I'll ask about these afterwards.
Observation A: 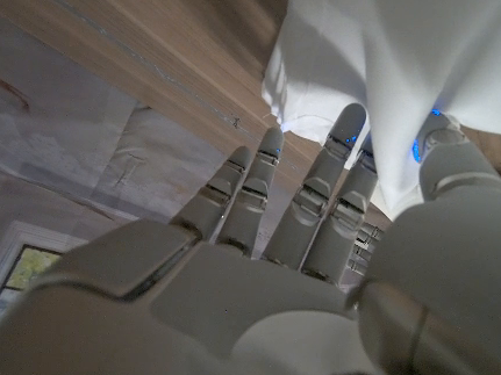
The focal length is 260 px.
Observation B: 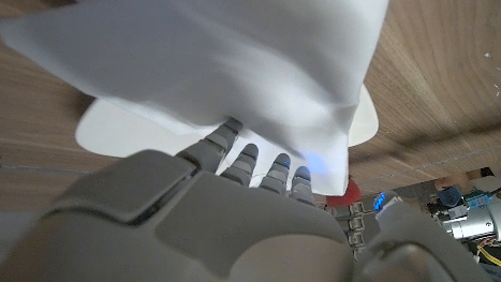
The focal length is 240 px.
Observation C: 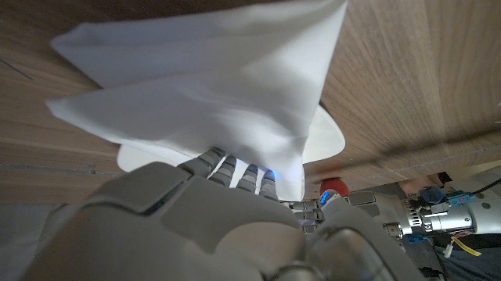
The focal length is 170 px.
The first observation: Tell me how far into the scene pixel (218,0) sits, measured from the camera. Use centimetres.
14.3 cm
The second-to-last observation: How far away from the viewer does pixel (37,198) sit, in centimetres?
38.5 cm
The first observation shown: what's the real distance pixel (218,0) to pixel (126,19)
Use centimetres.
11.7 cm
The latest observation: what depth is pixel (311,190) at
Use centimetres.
45.7 cm
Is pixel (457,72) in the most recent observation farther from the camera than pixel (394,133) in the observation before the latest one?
nope
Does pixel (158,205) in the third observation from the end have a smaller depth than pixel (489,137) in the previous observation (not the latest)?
nope
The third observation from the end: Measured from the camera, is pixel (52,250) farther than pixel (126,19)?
yep
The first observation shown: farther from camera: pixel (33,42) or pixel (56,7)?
pixel (33,42)
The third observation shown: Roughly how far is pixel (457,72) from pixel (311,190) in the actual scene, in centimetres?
35.6 cm
